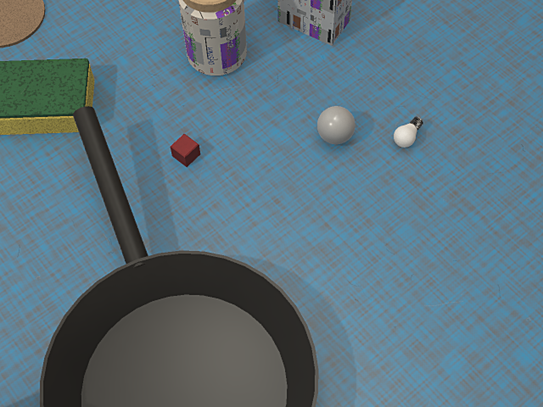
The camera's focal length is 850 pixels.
Not the length, the width: how wide is the block at (x=185, y=150)?
3 centimetres
Give me the direct distance from the bulb at (x=407, y=132) to the ball at (x=336, y=125).
1: 4 centimetres 2: 8 centimetres
2: 8 centimetres
Measure the width of the ball from the image.
1: 2 centimetres 2: 4 centimetres
2: 4 centimetres
Tell me the distance from the viewpoint to the bulb.
1: 88 centimetres 2: 183 centimetres
1: 88 centimetres
